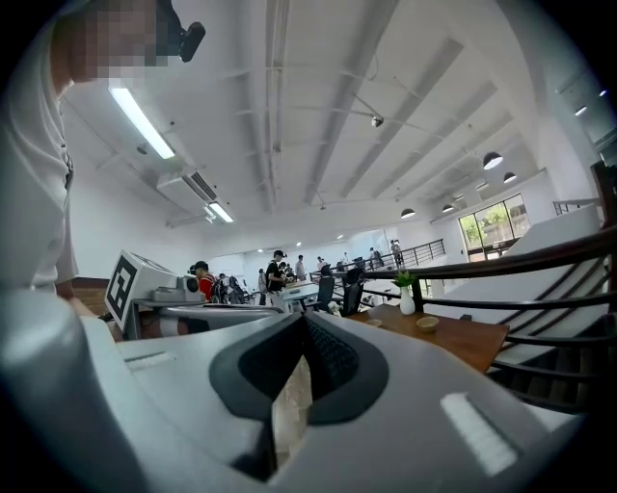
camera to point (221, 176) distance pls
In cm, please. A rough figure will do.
288 centimetres

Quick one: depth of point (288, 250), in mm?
5381 millimetres

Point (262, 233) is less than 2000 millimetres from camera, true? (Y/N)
N

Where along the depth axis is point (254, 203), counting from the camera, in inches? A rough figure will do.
176 inches

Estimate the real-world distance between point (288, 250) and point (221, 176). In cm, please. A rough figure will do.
334 centimetres

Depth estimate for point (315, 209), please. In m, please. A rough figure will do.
5.54 metres

